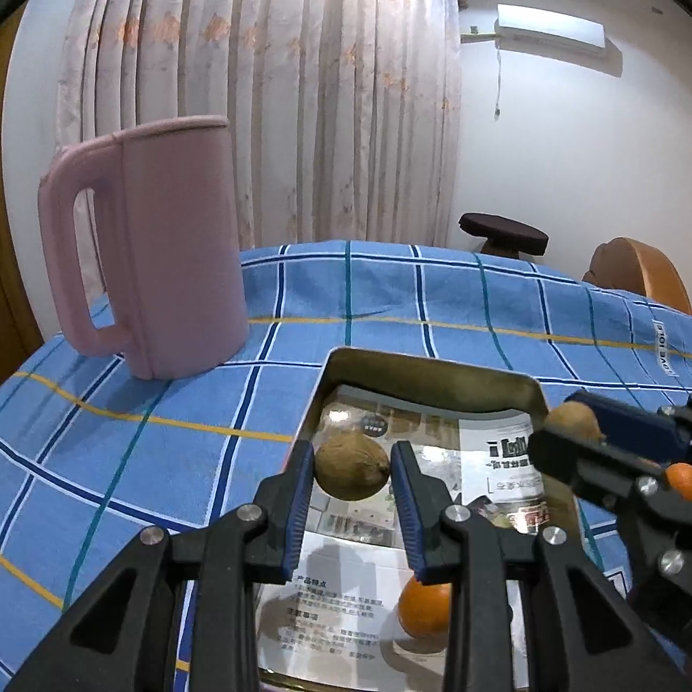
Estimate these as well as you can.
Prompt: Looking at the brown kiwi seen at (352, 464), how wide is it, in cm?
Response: roughly 2.8 cm

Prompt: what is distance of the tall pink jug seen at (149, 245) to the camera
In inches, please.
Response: roughly 7.7 in

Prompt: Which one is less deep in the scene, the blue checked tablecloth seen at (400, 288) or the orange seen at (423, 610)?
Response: the orange

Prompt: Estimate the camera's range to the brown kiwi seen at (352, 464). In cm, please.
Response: roughly 11.2 cm

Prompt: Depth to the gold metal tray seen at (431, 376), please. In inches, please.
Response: roughly 8.8 in

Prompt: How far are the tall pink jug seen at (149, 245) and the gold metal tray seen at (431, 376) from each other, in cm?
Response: roughly 22.7 cm

